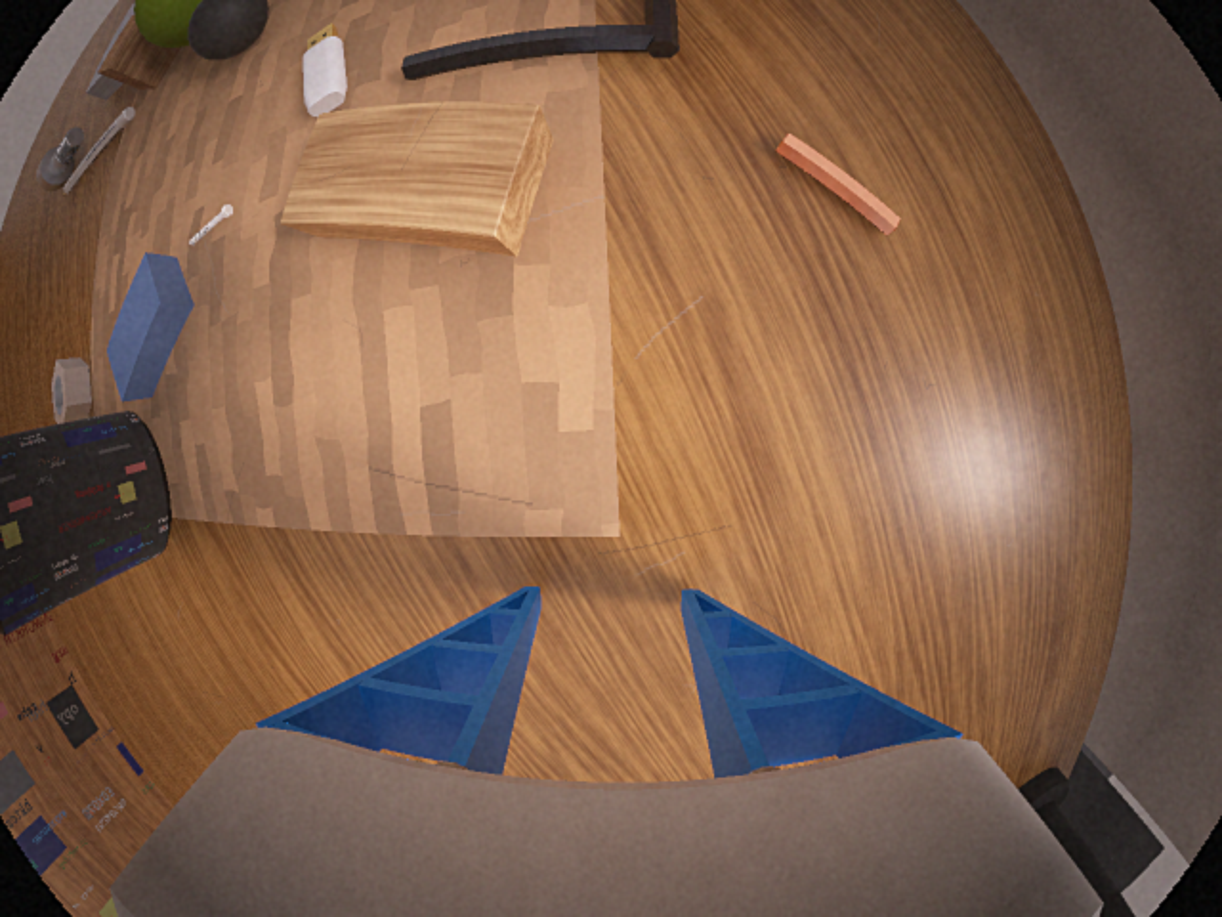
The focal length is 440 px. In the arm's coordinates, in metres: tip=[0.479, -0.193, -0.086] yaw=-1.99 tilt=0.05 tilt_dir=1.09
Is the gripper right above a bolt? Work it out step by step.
Bolt: at (226, 214)
Spot straight below the gripper: (611, 593)
Error right in the picture ≈ -0.145 m
Error up in the picture ≈ 0.129 m
Picture right, in the arm's axes = (cos(yaw), sin(yaw)) = (cos(-1.99), sin(-1.99)) = (-0.407, -0.913)
Picture up, in the arm's axes = (-sin(yaw), cos(yaw)) = (0.913, -0.407)
Move = error right × picture right + error up × picture up = -0.145 × (-0.407, -0.913) + 0.129 × (0.913, -0.407) = (0.177, 0.080) m
Goal = tip + move = (0.479, -0.193) + (0.177, 0.080) = (0.656, -0.113) m
Distance to move = √(0.177² + 0.080²) = 0.194 m
Lined up (within 0.02 m)? 0.194 ≥ 0.02, so no
